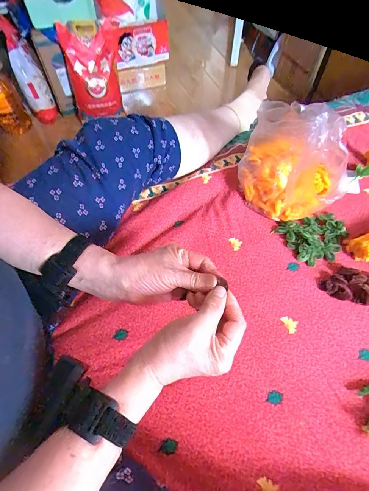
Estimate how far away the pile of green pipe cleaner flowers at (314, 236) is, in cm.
51.6
